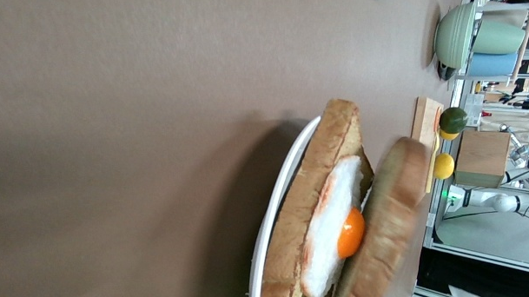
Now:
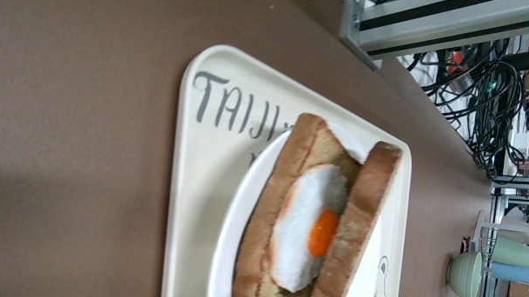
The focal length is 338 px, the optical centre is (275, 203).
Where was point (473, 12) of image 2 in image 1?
out of view
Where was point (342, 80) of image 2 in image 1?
out of view
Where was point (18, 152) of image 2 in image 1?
out of view
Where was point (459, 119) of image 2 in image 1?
out of view
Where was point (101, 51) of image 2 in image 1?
out of view
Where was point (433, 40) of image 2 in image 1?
out of view
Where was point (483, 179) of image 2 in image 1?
out of view
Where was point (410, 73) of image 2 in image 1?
out of view
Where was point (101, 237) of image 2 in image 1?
out of view
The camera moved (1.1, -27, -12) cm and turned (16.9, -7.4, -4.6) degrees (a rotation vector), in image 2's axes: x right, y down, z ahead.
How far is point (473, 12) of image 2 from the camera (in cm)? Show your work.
In image 1: out of view, so can't triangulate
Estimated depth ≈ 26.7 cm
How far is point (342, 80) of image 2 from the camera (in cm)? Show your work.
In image 1: out of view, so can't triangulate
Estimated depth ≈ 33.1 cm
